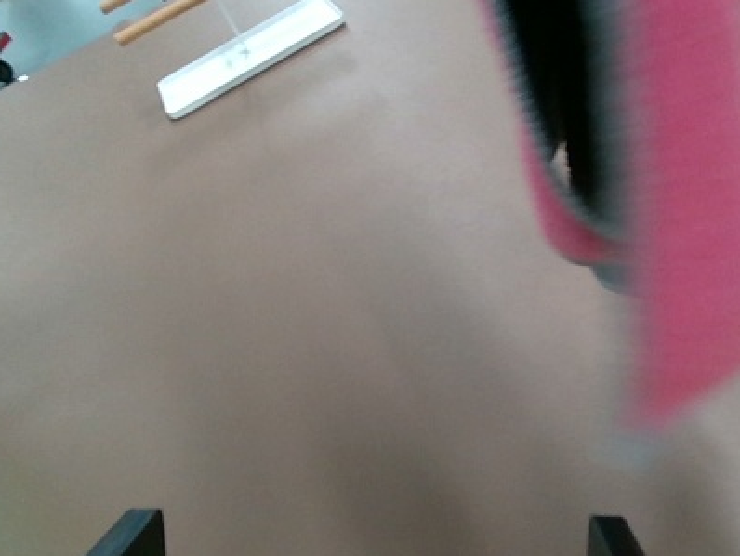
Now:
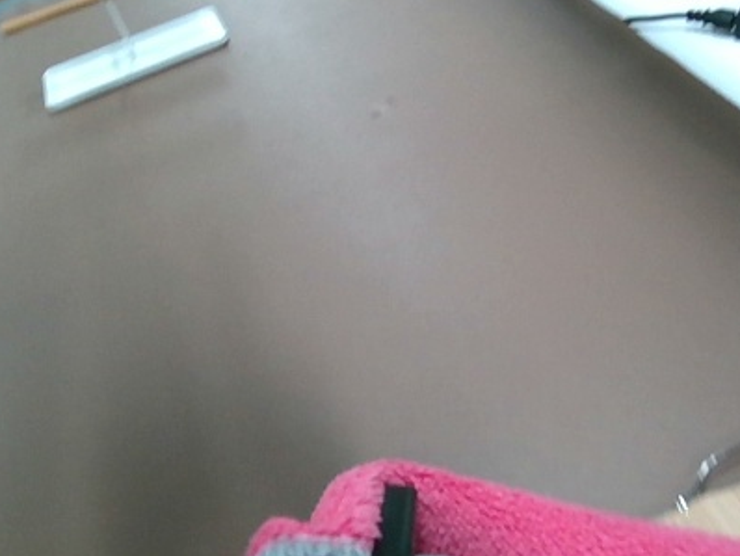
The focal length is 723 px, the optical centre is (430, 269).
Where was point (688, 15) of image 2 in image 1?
out of view
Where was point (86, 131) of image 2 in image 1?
[213, 133]
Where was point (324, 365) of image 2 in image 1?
[552, 346]
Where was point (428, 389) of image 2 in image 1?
hidden
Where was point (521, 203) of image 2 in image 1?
out of view
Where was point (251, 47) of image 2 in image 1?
[371, 24]
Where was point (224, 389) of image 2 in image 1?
[436, 386]
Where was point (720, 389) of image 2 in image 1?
out of view
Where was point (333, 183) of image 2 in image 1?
[505, 145]
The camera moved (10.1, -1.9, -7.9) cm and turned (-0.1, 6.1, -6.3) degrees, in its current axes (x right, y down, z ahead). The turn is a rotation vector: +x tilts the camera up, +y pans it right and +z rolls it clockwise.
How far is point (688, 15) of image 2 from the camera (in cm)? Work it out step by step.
Same point in image 1: out of view, so can't triangulate
Estimated depth ≈ 76.0 cm
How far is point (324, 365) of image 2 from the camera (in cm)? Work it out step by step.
Same point in image 1: (552, 346)
Lens distortion: small
Without the rotation = (552, 346) rotated by (0.1, -6.1, 6.3) degrees = (465, 352)
Parallax in x = 465 - 324 = 141 px
Pixels from centre = 465 - 430 = 35 px
Depth = (focal length × move right - pixels from centre × move ahead) / parallax = (723 × 10.1 - 35 × (-7.9)) / 141 = (7302.3 - (-276.5)) / 141 = 7578.8 / 141 = 53.8 cm
